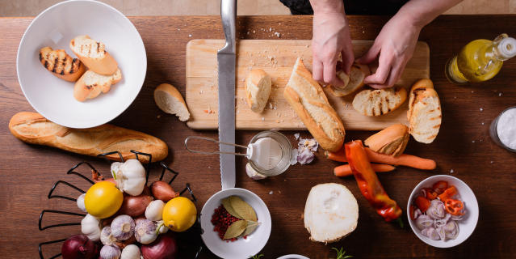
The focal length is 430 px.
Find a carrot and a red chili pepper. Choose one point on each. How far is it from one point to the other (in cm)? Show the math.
Carrot: pixel (388, 159), depth ≈ 80.0 cm
Red chili pepper: pixel (370, 182), depth ≈ 78.1 cm
Difference across the image ≈ 5.6 cm
Depth difference = 80.0 - 78.1 = 1.9 cm
Straight-line distance = √(difference across the image² + depth difference²) = √(5.6² + 1.9²) = 5.9 cm
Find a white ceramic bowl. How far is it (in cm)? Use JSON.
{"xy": [463, 223], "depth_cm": 78.4}
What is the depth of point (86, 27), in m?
0.777
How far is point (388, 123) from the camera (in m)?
0.808
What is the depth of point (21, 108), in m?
0.797
